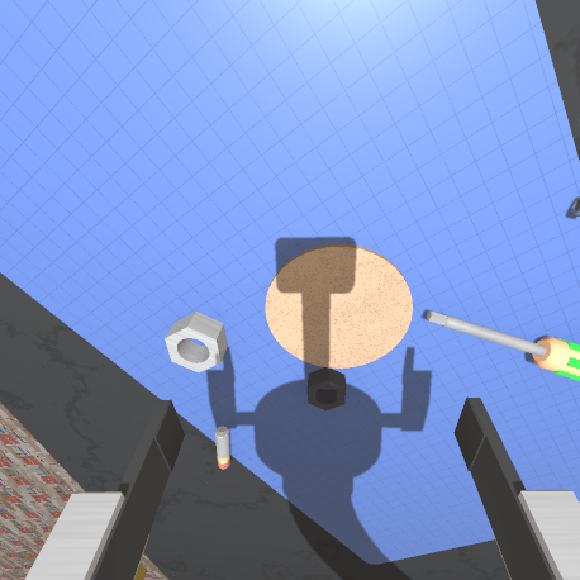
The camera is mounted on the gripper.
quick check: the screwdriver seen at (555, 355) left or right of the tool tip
right

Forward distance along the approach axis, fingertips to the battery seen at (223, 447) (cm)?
7.8 cm

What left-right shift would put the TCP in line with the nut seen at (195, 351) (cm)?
left: 7.9 cm

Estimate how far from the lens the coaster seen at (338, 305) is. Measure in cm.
20.7 cm

